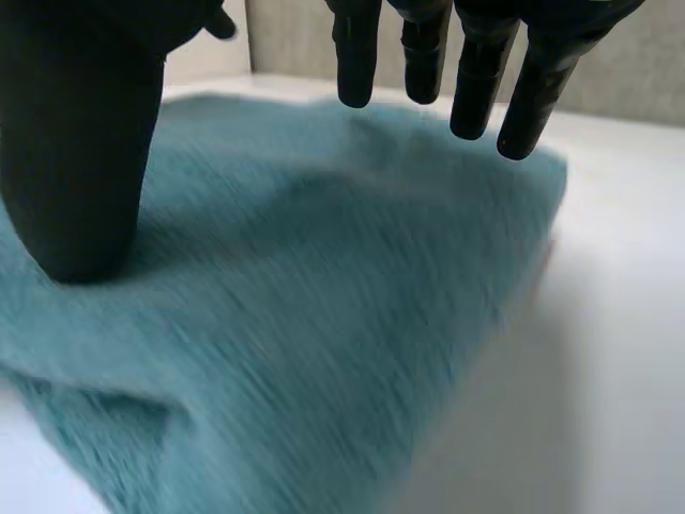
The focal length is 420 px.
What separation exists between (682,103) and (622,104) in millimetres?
56

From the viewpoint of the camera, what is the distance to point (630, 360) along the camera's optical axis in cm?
16.0

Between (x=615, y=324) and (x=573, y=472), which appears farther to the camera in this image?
(x=615, y=324)

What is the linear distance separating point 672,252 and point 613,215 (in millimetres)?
47

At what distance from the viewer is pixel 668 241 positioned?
0.775 feet

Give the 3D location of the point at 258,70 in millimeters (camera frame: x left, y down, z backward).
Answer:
(165, -377, -863)

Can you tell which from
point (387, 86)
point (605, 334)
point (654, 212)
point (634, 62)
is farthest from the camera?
point (387, 86)

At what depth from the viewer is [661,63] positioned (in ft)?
1.522

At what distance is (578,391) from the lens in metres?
0.149

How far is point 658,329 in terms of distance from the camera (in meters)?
0.174

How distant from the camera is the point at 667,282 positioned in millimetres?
200

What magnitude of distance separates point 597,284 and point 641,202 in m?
0.131

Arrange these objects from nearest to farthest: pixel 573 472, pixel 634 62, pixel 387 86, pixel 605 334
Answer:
pixel 573 472 < pixel 605 334 < pixel 634 62 < pixel 387 86

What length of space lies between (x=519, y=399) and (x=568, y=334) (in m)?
0.045

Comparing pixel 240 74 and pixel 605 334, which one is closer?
pixel 605 334

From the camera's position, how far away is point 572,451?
13.1 centimetres

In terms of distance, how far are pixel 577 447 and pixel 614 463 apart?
1.0 centimetres

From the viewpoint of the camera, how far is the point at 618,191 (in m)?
0.304

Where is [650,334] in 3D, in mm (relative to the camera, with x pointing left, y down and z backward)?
(-128, 33, -171)

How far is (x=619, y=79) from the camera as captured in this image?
493 millimetres

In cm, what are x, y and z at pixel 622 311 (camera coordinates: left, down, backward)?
(-12.5, 2.5, -18.4)

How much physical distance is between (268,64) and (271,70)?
12 millimetres

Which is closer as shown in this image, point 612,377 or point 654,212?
point 612,377
